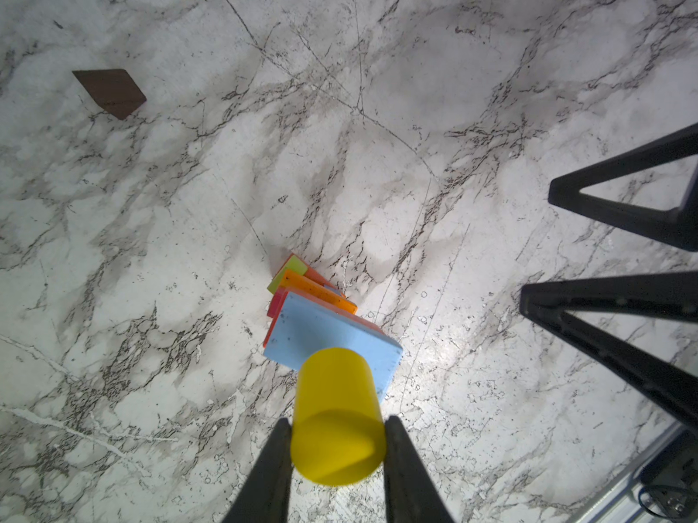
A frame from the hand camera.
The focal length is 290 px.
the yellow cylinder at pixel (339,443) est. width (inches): 1.1
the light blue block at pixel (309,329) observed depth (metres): 0.133
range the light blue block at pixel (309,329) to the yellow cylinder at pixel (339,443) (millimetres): 54
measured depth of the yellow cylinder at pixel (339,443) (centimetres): 8.6
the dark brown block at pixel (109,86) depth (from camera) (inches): 9.0
